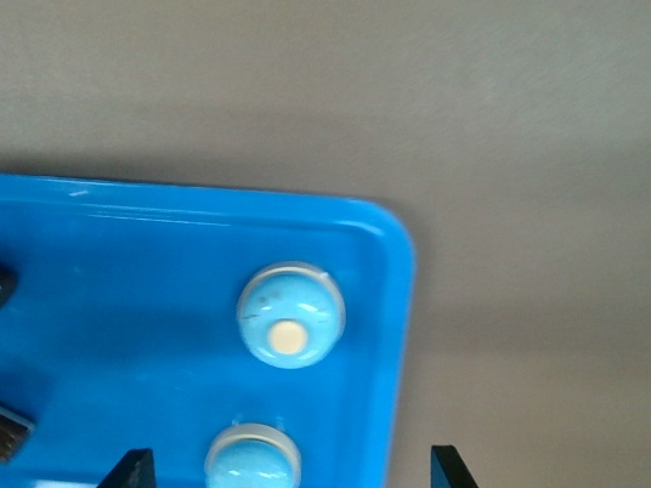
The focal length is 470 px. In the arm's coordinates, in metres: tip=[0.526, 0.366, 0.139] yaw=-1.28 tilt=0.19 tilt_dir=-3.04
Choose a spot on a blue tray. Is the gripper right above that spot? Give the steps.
Blue tray: at (114, 346)
Where the gripper would land: (308, 341)
Gap right in the picture ~ -0.130 m
Gap up in the picture ~ -0.023 m
Picture right, in the arm's axes = (cos(yaw), sin(yaw)) = (cos(-1.28), sin(-1.28)) = (0.287, -0.958)
Picture up, in the arm's axes = (-sin(yaw), cos(yaw)) = (0.958, 0.287)
Move = gap right * picture right + gap up * picture up = -0.130 * (0.287, -0.958) + (-0.023) * (0.958, 0.287) = (-0.059, 0.118) m
Goal = tip + move = (0.526, 0.366) + (-0.059, 0.118) = (0.467, 0.484) m
Length of the move = sqrt((-0.059)**2 + 0.118**2) = 0.132 m
Lined up (within 0.02 m)? 0.132 >= 0.02, so no
